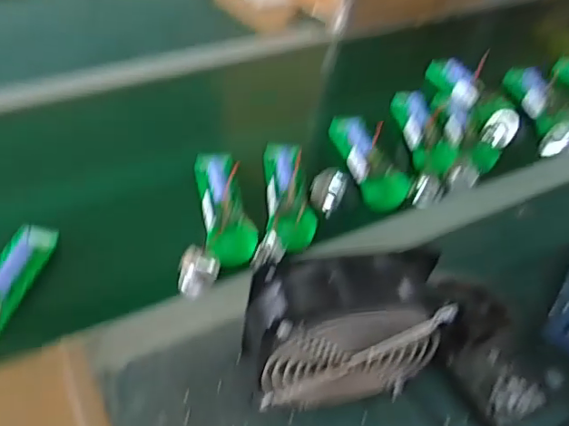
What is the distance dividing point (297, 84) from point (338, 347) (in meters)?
0.894

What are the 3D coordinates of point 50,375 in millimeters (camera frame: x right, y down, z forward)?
(-204, 142, 422)

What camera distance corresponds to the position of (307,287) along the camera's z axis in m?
0.370

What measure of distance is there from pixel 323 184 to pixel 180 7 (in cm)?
59.0

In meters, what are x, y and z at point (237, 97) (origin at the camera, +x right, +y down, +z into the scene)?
(-0.119, -0.283, 1.272)

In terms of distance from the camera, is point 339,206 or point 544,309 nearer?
point 544,309

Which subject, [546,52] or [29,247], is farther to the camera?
[546,52]

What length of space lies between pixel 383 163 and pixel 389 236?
9.0 cm

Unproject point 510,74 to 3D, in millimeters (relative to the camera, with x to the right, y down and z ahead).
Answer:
(322, -198, 791)

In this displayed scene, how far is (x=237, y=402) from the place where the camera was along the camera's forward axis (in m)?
0.440

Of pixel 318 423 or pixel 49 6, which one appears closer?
pixel 318 423

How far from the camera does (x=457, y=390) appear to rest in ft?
1.556

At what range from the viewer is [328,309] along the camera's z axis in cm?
36.1

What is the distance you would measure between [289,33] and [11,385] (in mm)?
627

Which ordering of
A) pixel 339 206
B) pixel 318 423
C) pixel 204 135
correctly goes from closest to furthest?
pixel 318 423 < pixel 339 206 < pixel 204 135

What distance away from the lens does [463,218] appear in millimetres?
648

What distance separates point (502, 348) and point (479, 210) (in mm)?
196

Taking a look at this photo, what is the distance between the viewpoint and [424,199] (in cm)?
65.7

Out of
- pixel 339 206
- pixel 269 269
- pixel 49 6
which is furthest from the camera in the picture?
pixel 49 6

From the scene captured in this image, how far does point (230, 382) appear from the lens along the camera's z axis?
1.484 ft

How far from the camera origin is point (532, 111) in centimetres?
72.5

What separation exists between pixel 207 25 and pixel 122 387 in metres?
0.759

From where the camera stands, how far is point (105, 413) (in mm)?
407
